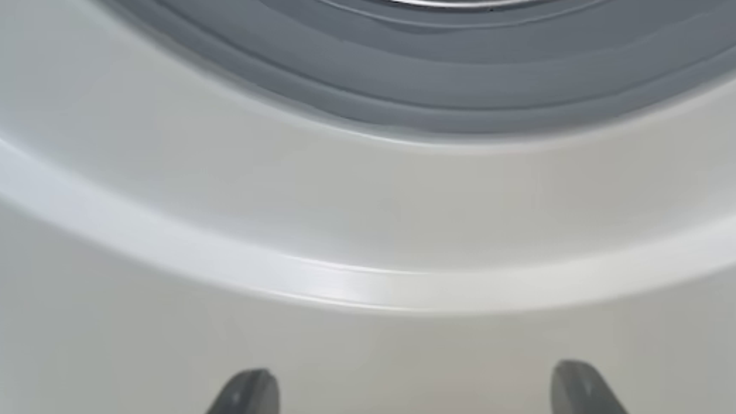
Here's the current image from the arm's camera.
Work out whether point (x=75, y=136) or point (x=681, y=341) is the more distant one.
point (x=681, y=341)
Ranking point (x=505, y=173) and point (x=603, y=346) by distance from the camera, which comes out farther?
point (x=603, y=346)
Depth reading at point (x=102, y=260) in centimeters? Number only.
25.9
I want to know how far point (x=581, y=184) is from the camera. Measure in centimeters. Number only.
26.5
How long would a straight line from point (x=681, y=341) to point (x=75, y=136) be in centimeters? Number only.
26.3
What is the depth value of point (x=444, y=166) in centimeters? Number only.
25.9
